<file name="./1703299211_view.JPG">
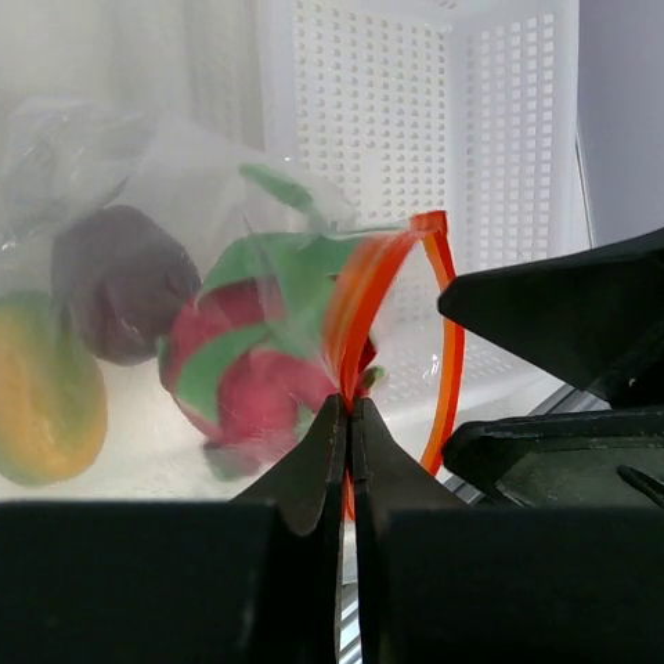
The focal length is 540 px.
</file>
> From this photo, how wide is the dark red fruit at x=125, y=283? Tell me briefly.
The width across the dark red fruit at x=125, y=283 works out to 8.4cm.
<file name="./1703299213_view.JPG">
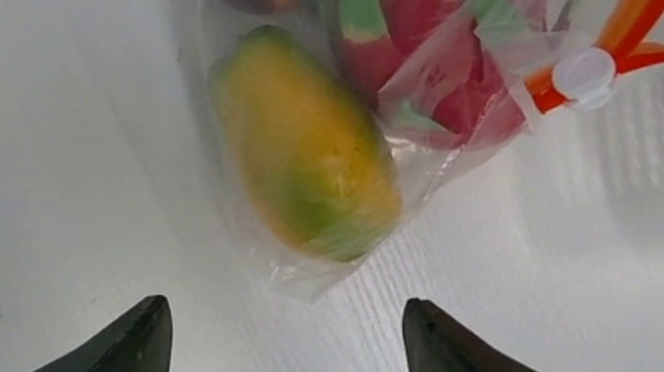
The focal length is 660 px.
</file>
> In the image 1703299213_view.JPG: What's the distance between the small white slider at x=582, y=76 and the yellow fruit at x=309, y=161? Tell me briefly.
Going straight from the small white slider at x=582, y=76 to the yellow fruit at x=309, y=161 covers 11.5cm.
